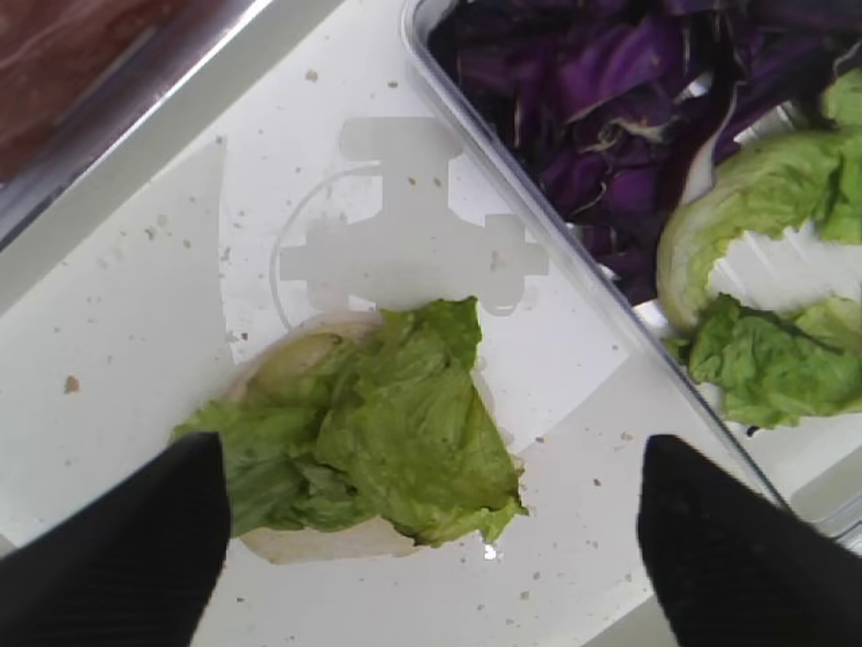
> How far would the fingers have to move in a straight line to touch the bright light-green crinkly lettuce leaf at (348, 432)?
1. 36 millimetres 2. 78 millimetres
2. 78 millimetres
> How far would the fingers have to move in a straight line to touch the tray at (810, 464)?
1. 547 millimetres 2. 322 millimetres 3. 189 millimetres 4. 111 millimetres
3. 189 millimetres
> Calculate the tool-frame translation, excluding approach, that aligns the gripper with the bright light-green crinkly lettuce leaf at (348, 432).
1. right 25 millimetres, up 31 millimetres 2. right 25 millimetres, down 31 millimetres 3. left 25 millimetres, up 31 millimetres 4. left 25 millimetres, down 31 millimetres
4. left 25 millimetres, down 31 millimetres
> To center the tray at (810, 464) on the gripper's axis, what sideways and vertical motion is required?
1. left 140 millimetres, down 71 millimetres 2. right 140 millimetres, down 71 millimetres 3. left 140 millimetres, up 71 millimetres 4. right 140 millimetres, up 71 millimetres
2. right 140 millimetres, down 71 millimetres
